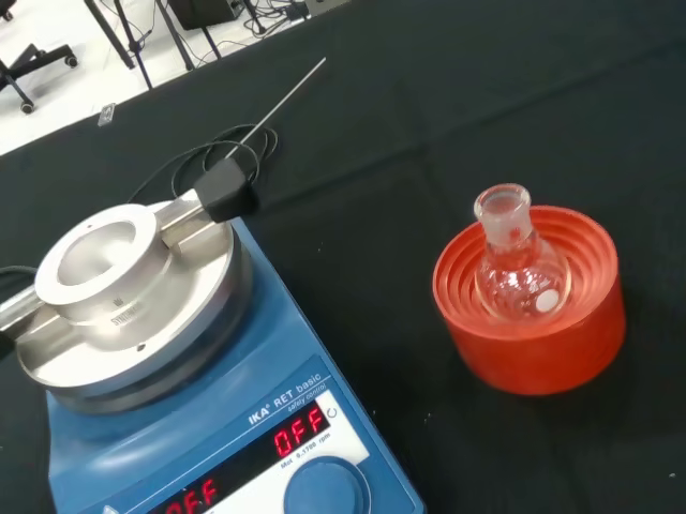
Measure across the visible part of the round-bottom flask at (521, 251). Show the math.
Physical size ≈ 7.0 cm
Edge pixels: (520, 186), (524, 322)
Size in the image = √((524 − 520)² + (322 − 186)²) = 136 px
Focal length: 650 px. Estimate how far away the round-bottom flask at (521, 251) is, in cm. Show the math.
Distance from the camera = focal length × physical size ÷ size in the image = 650 × 7.0 ÷ 136 = 33.5 cm
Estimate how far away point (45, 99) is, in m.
3.19
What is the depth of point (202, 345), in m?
0.35
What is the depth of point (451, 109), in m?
0.55
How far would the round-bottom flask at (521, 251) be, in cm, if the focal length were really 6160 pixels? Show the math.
Distance from the camera = focal length × physical size ÷ size in the image = 6160 × 7.0 ÷ 136 = 317.1 cm
